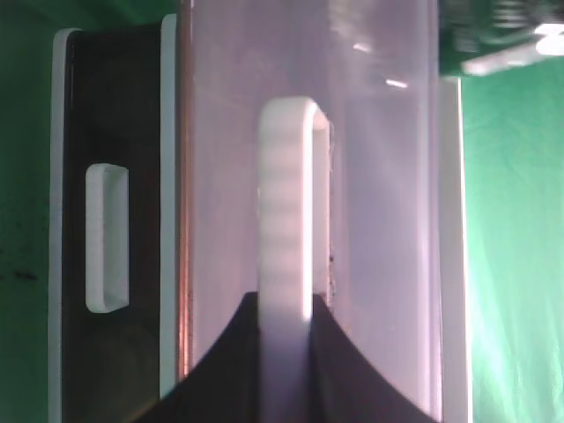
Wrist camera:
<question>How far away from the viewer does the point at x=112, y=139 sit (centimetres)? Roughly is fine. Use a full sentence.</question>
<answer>Judging by eye, the point at x=112, y=139 is 31 cm from the camera.</answer>
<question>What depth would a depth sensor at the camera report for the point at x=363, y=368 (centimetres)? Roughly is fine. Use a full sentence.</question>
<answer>The camera is separated from the point at x=363, y=368 by 8 cm.</answer>
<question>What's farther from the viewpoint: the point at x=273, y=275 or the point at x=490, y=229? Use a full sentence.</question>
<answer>Comparing how far the point at x=273, y=275 and the point at x=490, y=229 are from the camera, the farther is the point at x=490, y=229.</answer>
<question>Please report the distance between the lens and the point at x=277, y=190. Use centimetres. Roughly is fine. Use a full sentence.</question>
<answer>From where the picture was taken, the point at x=277, y=190 is about 10 cm away.</answer>
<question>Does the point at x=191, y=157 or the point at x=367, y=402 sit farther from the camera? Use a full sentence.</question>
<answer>Comparing the point at x=367, y=402 and the point at x=191, y=157, the more distant object is the point at x=191, y=157.</answer>
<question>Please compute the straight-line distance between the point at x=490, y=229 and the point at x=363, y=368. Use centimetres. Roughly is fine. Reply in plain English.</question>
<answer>Straight-line distance, the point at x=490, y=229 to the point at x=363, y=368: 43 cm.</answer>
